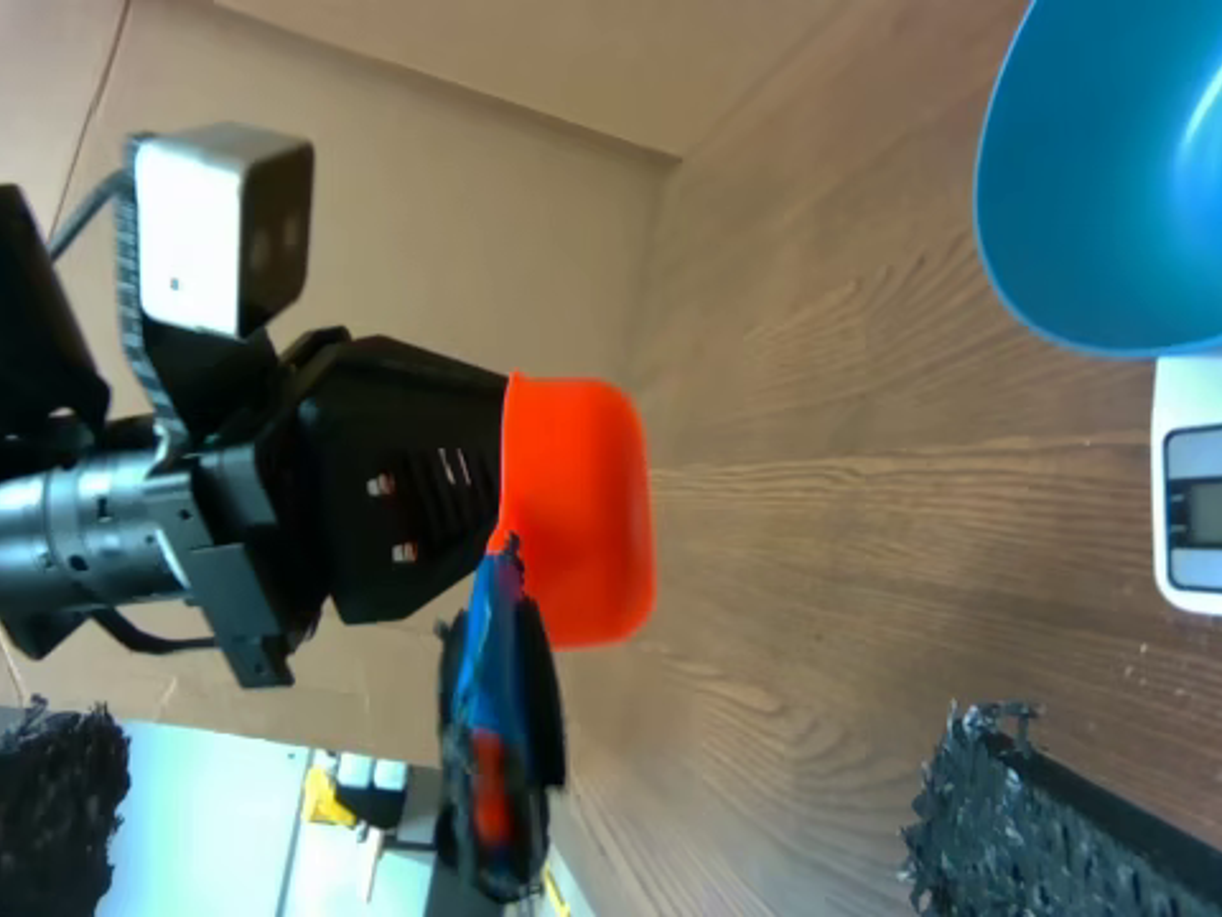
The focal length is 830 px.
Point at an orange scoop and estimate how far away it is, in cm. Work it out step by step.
Position in the image: (576, 513)
Endpoints: (571, 380), (571, 645)
Apparent span = 645 − 380 = 265 px
Real span ≈ 5.7 cm
Depth = focal length × real span ÷ apparent span = 830 × 5.7 ÷ 265 = 17.9 cm
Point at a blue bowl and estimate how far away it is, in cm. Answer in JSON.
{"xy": [1164, 169], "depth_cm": 28.5}
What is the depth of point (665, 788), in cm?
68.1
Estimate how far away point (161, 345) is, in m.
0.20
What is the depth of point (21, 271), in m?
0.22
